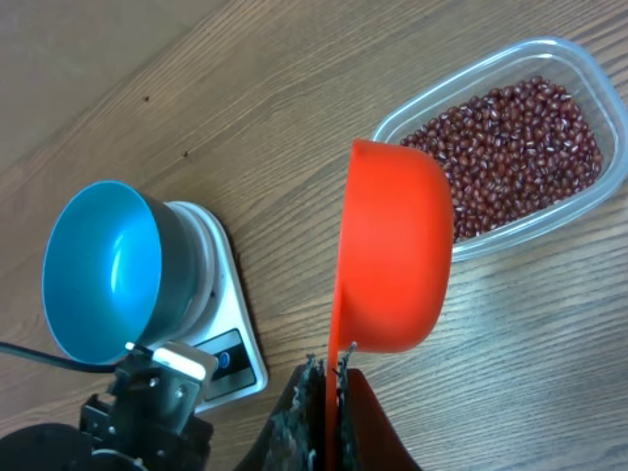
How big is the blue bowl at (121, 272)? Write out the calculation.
True size ~ 16.5 cm
Opposite edges: (83, 362), (149, 197)
Size in the image = sqrt((149 - 83)**2 + (362 - 197)**2) = 178 px
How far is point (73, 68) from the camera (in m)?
0.528
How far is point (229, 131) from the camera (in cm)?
47.1
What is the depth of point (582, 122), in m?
0.285
